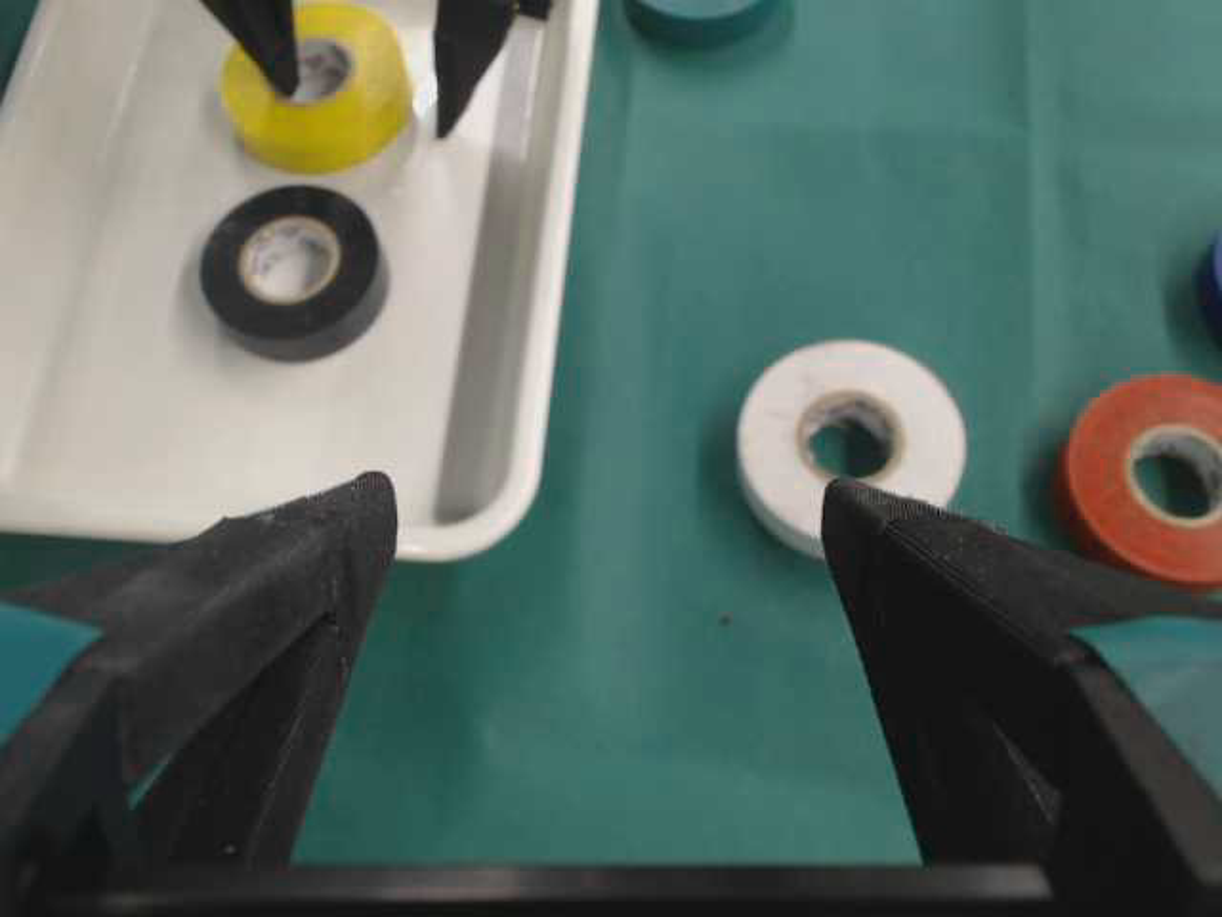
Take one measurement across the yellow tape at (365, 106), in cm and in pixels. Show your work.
Real span: about 7.7 cm
Opposite edges: (240, 142), (400, 41)
Span in the image = sqrt((400 - 240)^2 + (142 - 41)^2) = 189 px
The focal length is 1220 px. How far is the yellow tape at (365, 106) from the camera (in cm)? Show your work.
Distance = focal length * real span / span in the image = 1220 * 7.7 / 189 = 49.7 cm
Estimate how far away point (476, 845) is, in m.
0.392
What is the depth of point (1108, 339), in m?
0.451
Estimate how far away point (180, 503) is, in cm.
44.1
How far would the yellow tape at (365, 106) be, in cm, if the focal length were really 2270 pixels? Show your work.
Distance = focal length * real span / span in the image = 2270 * 7.7 / 189 = 92.5 cm
